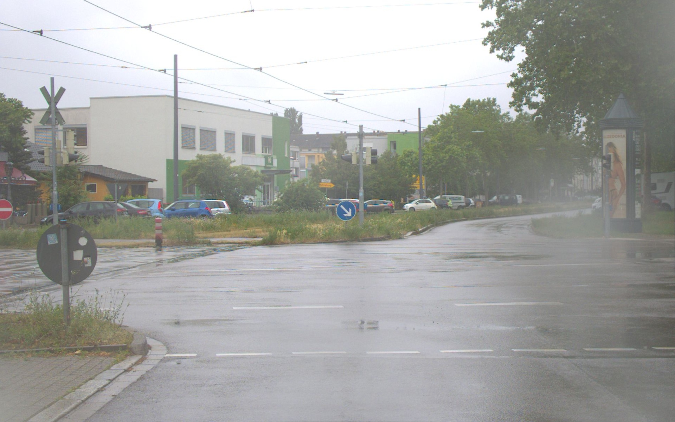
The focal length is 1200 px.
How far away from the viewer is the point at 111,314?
12.1 meters

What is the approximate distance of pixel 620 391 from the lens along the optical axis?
927 cm

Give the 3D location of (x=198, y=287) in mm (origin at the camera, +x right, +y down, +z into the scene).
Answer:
(-2137, 1251, 18746)

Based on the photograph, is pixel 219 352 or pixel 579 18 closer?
pixel 219 352

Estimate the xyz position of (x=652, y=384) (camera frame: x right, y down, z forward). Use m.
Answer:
(2.54, 1.41, 9.63)

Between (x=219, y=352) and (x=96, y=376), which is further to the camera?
(x=219, y=352)

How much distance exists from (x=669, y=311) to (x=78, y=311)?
759 centimetres

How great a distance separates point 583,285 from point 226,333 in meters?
8.20

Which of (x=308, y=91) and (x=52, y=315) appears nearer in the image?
(x=52, y=315)

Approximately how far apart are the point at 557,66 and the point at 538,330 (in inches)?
1743

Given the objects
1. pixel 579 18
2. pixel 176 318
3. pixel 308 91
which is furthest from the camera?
pixel 579 18

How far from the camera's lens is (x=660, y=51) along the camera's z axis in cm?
4836

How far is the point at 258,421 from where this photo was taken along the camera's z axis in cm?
798

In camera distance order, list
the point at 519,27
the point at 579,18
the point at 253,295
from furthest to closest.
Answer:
the point at 519,27
the point at 579,18
the point at 253,295

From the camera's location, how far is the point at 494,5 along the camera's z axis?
55041 mm

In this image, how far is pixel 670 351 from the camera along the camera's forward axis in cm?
1154

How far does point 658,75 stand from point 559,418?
4342cm

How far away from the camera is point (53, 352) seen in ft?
35.1

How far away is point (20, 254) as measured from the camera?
3456cm

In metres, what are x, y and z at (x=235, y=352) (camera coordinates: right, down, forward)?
(-0.94, 1.36, 11.35)

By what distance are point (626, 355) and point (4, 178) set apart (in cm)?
5642

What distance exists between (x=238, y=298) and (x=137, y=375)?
6685 mm

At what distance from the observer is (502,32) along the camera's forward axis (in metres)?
55.3
